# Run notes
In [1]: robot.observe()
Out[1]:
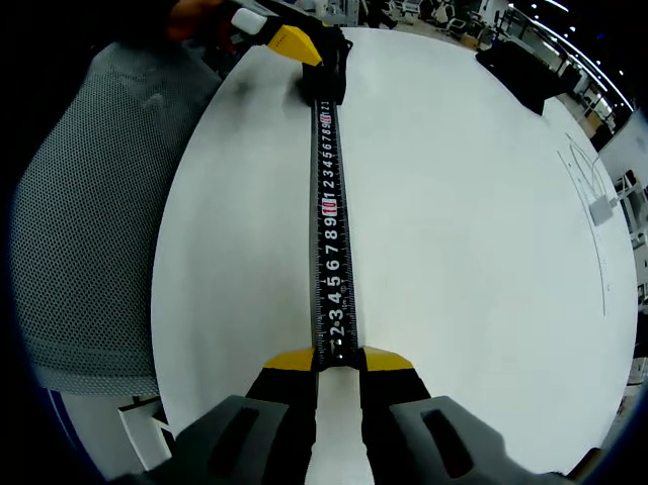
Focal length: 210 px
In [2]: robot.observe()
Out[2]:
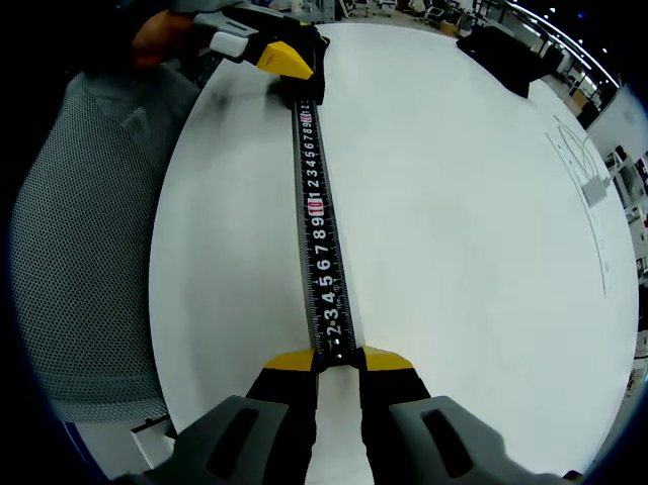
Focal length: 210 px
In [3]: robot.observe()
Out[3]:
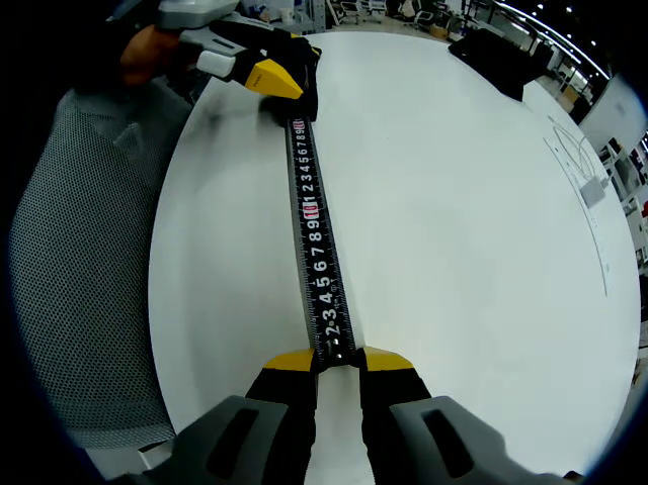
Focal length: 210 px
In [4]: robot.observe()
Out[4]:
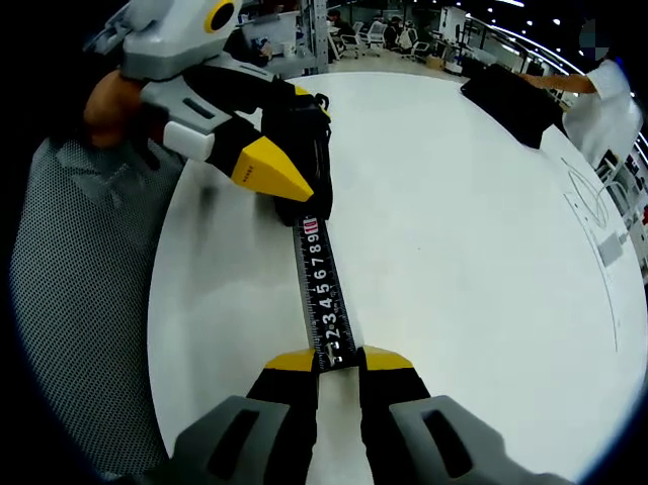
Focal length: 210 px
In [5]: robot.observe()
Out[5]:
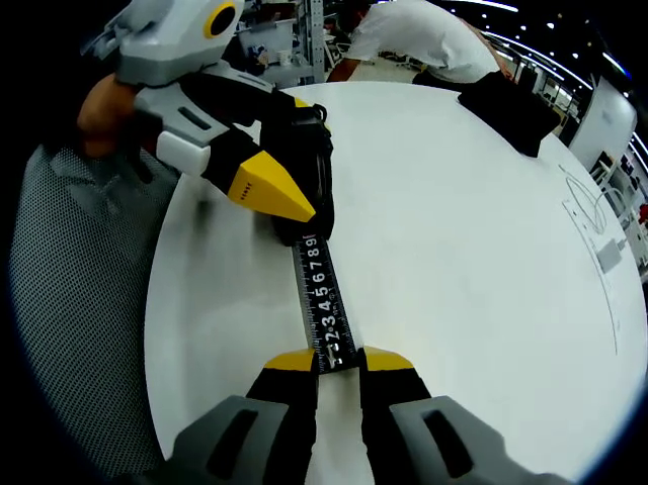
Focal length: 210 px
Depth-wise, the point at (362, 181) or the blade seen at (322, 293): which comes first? The blade seen at (322, 293) is closer.
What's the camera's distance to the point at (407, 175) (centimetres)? About 20.6 cm from the camera.
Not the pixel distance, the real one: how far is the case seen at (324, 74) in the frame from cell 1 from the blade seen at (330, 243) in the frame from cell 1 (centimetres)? Roughly 16.6 cm in a straight line.
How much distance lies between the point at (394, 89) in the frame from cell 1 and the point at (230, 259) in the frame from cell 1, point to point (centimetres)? Around 26.3 cm, point to point.
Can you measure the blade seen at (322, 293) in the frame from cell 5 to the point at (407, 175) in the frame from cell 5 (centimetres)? 15.3 cm or so.
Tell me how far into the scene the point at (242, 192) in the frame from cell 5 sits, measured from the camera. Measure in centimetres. The point at (242, 192) in the frame from cell 5 sits about 11.0 cm away.
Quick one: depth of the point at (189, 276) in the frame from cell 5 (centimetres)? Depth: 15.2 cm.
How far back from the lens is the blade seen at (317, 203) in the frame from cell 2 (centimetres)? I'd say 14.3 cm.
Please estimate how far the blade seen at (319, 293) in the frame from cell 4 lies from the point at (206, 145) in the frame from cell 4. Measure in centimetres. It comes to 11.4 cm.
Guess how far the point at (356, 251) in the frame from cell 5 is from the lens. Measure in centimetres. Roughly 16.1 cm.
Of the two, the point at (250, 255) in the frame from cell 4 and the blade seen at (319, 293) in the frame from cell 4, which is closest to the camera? The nearer one is the blade seen at (319, 293) in the frame from cell 4.
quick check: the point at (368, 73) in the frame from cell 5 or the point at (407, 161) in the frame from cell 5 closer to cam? I'd say the point at (407, 161) in the frame from cell 5.
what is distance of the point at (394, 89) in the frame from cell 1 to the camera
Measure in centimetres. Depth: 20.6 cm.
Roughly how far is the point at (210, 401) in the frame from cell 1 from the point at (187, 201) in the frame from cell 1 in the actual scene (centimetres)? Looks like 17.3 cm.
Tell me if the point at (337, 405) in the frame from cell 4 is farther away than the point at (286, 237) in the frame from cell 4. no
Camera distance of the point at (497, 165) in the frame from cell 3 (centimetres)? About 17.1 cm from the camera.
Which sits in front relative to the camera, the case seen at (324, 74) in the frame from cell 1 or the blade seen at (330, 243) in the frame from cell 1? The blade, I think.
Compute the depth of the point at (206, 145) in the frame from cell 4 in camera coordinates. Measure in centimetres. That's 9.8 cm.
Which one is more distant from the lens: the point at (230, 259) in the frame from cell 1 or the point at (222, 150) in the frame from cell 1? The point at (222, 150) in the frame from cell 1.
